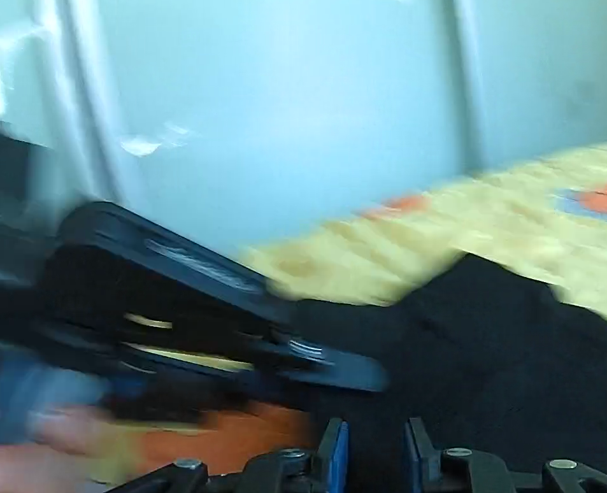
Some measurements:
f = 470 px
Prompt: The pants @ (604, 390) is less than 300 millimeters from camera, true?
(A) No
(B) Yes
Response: B

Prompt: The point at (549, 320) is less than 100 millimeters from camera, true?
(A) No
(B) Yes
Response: A

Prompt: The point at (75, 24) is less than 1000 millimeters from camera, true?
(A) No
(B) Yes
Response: B

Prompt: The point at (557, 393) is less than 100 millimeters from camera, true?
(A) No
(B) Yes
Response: A

